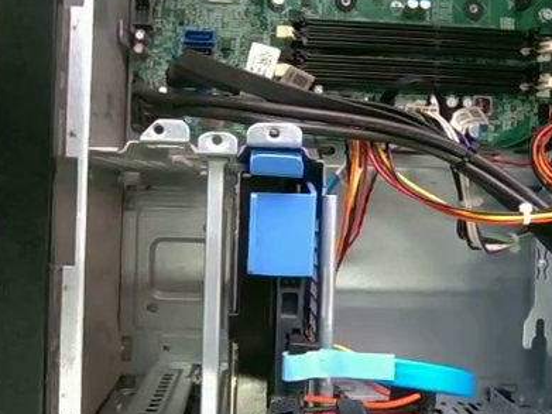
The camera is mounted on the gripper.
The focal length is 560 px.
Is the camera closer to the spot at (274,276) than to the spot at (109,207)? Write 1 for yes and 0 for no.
1
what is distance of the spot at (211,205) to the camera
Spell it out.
one hundred eighty millimetres
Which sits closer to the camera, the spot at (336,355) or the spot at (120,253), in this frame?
the spot at (336,355)
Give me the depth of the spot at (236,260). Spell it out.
one hundred eighty-two millimetres
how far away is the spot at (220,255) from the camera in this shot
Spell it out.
one hundred eighty millimetres
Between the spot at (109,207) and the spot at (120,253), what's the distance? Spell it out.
thirty-eight millimetres
